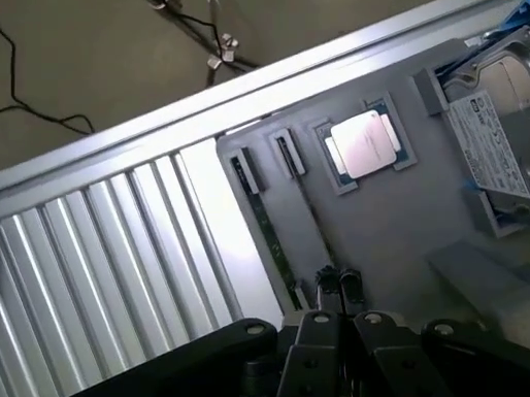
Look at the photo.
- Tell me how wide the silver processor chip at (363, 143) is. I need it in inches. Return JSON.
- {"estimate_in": 1.9}
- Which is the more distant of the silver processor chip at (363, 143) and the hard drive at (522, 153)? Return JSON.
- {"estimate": "silver processor chip"}
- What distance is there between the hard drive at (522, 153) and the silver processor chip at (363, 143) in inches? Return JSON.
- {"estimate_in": 4.5}
